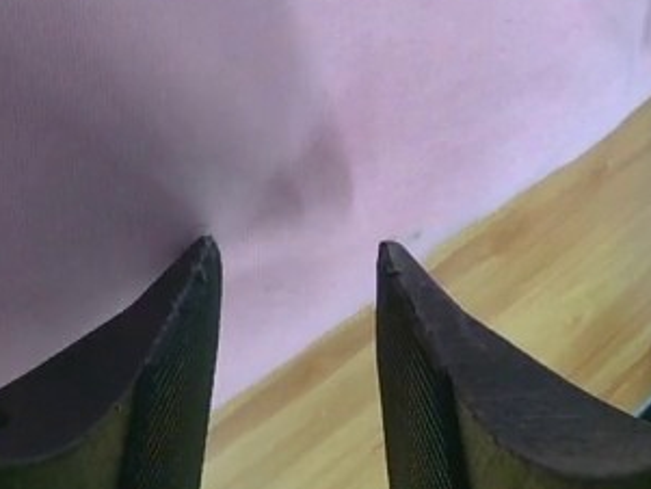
deeper of point (455, 282) and point (184, 470): point (455, 282)
camera range to point (57, 440): 0.07 metres
sensor-to-point (563, 109) distance: 0.22 metres
point (466, 267) range from camera: 0.27 metres
